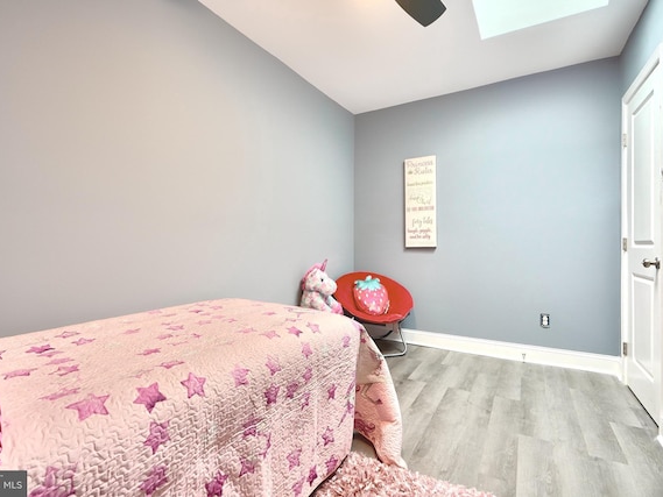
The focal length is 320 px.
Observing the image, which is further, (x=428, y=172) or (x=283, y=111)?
(x=428, y=172)

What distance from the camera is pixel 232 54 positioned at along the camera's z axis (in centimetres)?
213

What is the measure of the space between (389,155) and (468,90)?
3.00 feet

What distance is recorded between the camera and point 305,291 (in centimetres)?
274

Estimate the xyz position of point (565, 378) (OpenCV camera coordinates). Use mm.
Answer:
(1743, 975, 2476)

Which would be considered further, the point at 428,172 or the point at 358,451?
the point at 428,172

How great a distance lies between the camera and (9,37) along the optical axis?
1168mm

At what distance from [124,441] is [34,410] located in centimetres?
19

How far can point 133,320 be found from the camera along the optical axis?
4.48 ft

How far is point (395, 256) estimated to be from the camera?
3.41 m

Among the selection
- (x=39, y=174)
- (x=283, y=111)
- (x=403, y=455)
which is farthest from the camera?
(x=283, y=111)

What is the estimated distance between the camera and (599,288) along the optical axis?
8.60 feet

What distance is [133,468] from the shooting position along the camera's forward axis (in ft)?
2.08

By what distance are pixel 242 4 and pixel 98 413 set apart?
7.32 feet

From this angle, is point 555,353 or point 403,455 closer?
point 403,455

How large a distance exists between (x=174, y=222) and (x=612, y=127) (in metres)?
3.26

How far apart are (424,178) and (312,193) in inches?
45.8

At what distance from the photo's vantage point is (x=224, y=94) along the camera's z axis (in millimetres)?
2063

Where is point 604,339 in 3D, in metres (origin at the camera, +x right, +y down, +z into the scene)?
(2.13, 0.71, 2.61)

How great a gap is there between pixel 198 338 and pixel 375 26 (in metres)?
2.20

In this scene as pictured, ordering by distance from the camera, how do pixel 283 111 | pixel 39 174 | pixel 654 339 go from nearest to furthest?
pixel 39 174, pixel 654 339, pixel 283 111

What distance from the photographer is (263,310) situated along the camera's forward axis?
1.58 m

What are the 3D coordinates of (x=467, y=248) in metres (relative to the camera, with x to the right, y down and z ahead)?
(1.28, 0.00, 3.08)
